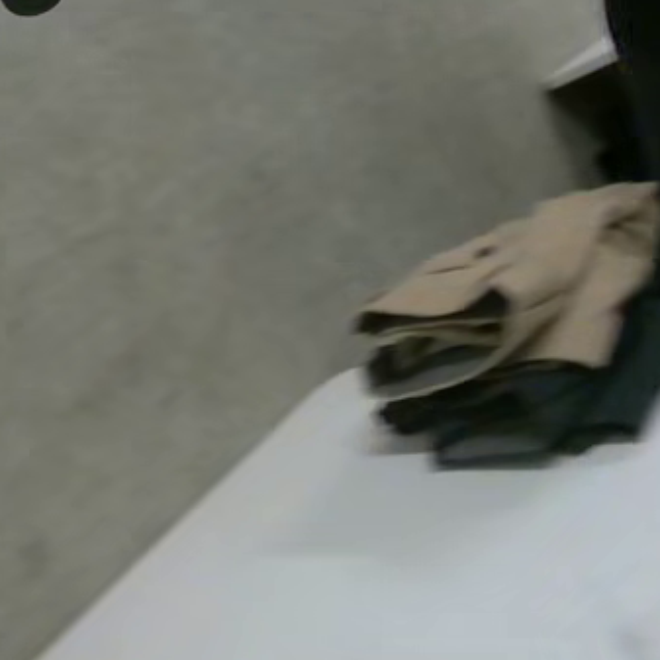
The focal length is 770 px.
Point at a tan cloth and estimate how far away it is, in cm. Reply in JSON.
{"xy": [527, 294], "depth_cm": 53.3}
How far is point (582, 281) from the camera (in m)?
0.555
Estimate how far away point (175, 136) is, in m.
0.935
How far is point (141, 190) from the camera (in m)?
0.878
